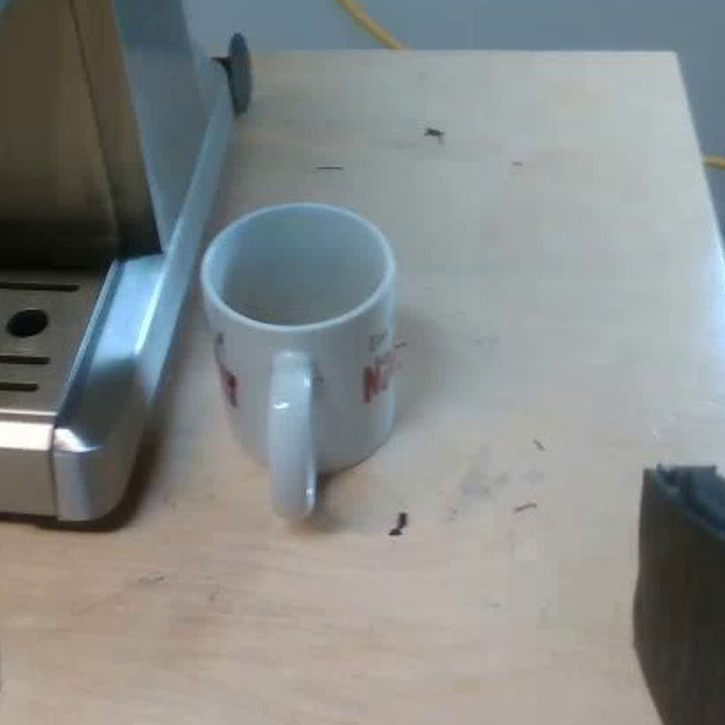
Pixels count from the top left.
> I'm curious how wide the white mug near (301, 340) is. Give it in meters.
0.077 m.
> Please estimate the real-world length of the white mug near (301, 340), taking its longest visible dimension. Give it in meters.
0.139 m.
> depth of the white mug near (301, 340)
Give it in meters.
0.430 m.
